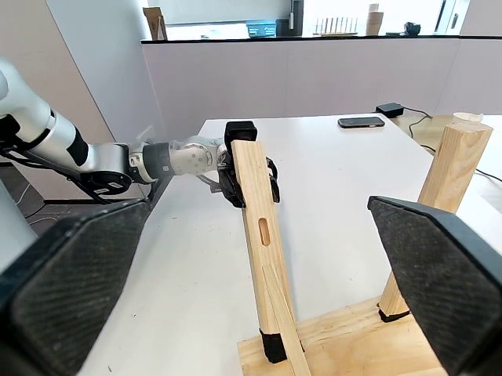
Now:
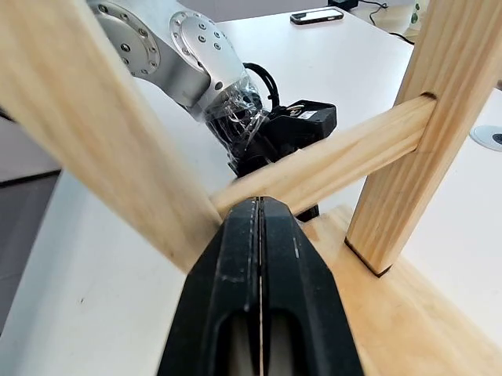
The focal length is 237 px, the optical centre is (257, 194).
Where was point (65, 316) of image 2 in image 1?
[123, 325]
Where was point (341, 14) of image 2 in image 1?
[382, 123]
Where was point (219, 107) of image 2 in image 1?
hidden
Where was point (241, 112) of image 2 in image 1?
hidden
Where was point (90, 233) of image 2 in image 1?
[151, 272]
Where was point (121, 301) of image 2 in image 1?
[157, 325]
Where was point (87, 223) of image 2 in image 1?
[151, 264]
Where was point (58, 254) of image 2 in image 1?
[129, 282]
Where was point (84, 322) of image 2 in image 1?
[133, 333]
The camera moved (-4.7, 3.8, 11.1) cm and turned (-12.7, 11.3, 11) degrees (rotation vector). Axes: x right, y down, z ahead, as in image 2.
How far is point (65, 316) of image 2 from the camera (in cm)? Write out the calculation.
In image 1: (123, 325)
Lens distortion: small
Without the rotation = (123, 325) rotated by (12.7, -11.3, -11) degrees = (97, 302)
Shift in x = 97 - 65 = 32 px
Pixels from centre = 97 - 257 = -160 px
Depth = (focal length * move right - pixels from centre * move ahead) / shift = (237 * (-4.7) - (-160) * 11.1) / 32 = (-1113.9 - (-1776)) / 32 = 662.1 / 32 = 20.7 cm
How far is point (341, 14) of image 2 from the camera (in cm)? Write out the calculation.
In image 1: (382, 123)
Lens distortion: small
Without the rotation = (382, 123) rotated by (12.7, -11.3, -11) degrees = (316, 49)
Shift in y = 49 - 14 = 35 px
Pixels from centre = 49 - 194 = -145 px
Depth = (focal length * move down - pixels from centre * move ahead) / shift = (237 * 3.8 - (-145) * 11.1) / 35 = (900.6 - (-1609.5)) / 35 = 2510.1 / 35 = 71.7 cm
